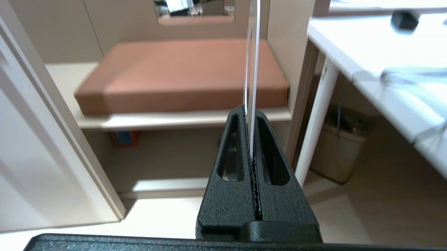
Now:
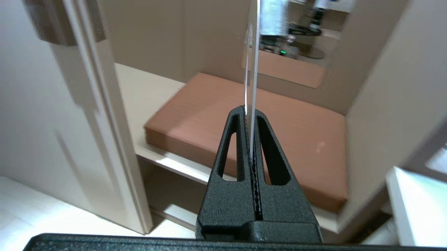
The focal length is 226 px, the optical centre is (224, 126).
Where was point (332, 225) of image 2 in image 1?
[285, 115]
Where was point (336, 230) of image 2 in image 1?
[290, 118]
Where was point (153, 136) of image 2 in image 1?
[89, 103]
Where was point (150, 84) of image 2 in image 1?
[68, 71]
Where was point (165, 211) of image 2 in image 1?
[134, 189]
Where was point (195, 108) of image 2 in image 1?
[125, 67]
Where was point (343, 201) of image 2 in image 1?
[288, 89]
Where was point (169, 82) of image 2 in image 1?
[89, 65]
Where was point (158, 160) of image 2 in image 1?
[103, 123]
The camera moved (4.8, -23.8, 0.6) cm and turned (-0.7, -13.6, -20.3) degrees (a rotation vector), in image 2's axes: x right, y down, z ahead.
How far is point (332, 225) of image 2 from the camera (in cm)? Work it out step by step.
In image 1: (285, 115)
Lens distortion: small
Corrected for the turn = (285, 115) rotated by (0.7, 13.6, 20.3) degrees = (347, 145)
Parallax in y = 145 - 225 = -80 px
Pixels from centre = 145 - 126 = 19 px
Depth = (focal length * move down - pixels from centre * move ahead) / parallax = (226 * (-23.8) - 19 * 0.6) / (-80) = (-5378.8 - 11.4) / (-80) = -5390.2 / (-80) = 67.4 cm
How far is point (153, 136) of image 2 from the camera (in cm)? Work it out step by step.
In image 1: (89, 103)
Lens distortion: small
Corrected for the turn = (89, 103) rotated by (0.7, 13.6, 20.3) degrees = (167, 70)
Parallax in y = 70 - 136 = -66 px
Pixels from centre = 70 - 126 = -56 px
Depth = (focal length * move down - pixels from centre * move ahead) / parallax = (226 * (-23.8) - (-56) * 0.6) / (-66) = (-5378.8 - (-33.6)) / (-66) = -5345.2 / (-66) = 81.0 cm
